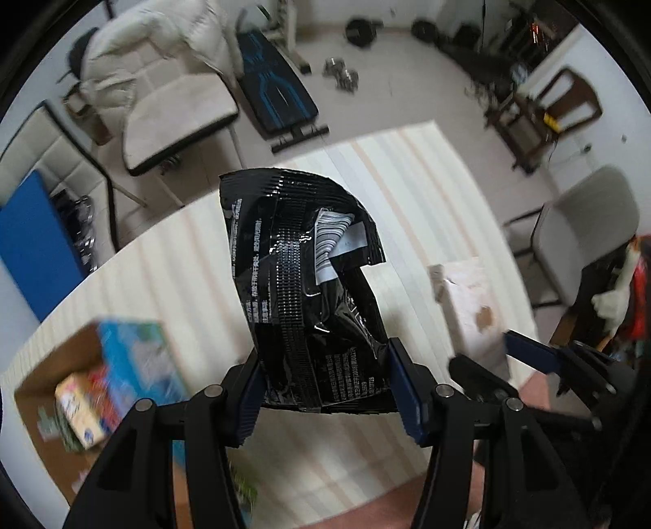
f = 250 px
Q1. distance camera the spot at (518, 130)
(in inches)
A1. Its depth is about 52.0 in.

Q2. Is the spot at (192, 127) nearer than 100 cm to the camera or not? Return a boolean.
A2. true

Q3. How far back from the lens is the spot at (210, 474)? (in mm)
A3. Roughly 41 mm from the viewpoint.

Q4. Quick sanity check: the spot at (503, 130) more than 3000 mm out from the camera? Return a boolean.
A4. false

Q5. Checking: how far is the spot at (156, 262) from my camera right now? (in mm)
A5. I'd estimate 247 mm.

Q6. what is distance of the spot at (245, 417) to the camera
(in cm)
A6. 7.3 cm from the camera.

